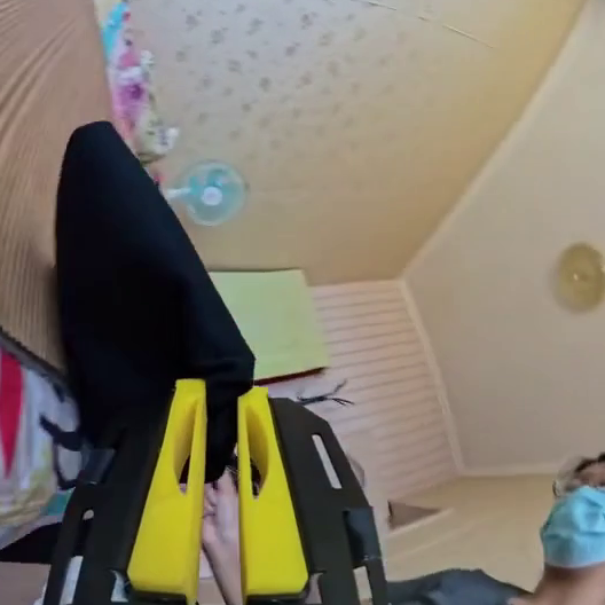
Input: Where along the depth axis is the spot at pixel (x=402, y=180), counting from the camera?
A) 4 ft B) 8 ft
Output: B)
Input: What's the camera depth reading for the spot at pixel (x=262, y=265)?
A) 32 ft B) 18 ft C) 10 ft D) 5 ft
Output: C)
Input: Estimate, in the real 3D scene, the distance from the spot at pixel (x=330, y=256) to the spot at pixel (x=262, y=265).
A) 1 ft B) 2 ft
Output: B)
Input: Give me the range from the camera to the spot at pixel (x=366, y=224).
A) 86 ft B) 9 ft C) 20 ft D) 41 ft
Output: B)
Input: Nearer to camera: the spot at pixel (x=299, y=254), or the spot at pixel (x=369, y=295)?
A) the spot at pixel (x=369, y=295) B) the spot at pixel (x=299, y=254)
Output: B)
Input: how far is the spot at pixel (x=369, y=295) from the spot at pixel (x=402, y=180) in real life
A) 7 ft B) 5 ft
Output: B)
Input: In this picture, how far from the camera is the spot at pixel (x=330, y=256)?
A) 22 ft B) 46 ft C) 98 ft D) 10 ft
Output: D)
